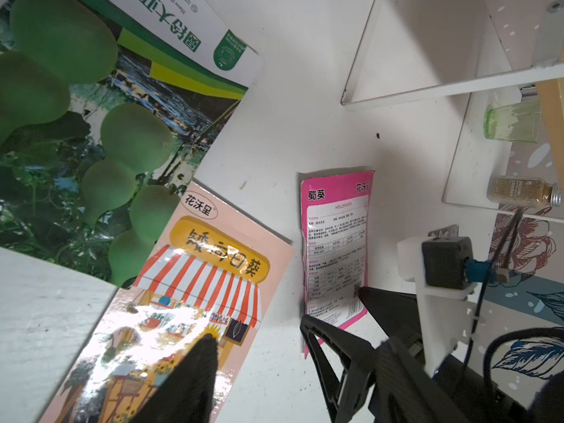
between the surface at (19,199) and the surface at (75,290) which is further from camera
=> surface at (75,290)
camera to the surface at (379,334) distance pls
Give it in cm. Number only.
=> 37.1
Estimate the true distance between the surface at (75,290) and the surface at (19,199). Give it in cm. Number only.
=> 5.5
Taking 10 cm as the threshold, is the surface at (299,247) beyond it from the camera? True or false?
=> true
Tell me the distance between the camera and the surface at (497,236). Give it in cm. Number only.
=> 66.6
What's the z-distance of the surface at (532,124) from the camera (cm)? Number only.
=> 44.0
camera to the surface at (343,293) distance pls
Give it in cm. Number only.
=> 31.2
